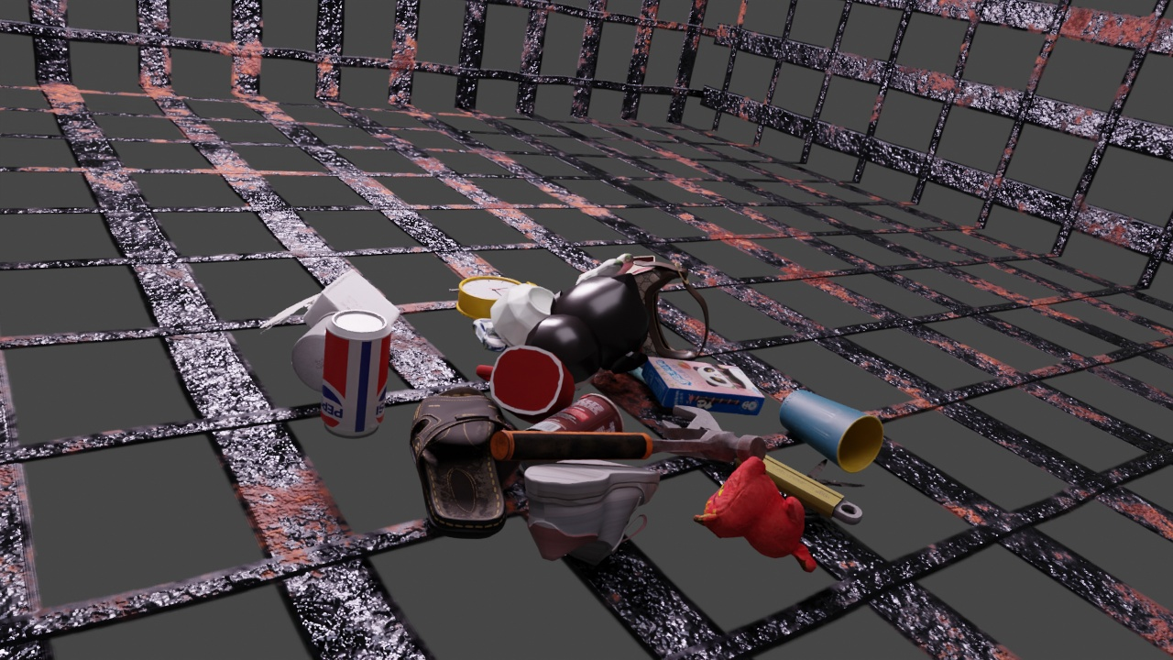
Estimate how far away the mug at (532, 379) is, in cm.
100.6
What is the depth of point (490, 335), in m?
1.220
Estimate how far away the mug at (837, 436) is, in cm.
109.6
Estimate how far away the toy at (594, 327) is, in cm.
112.6
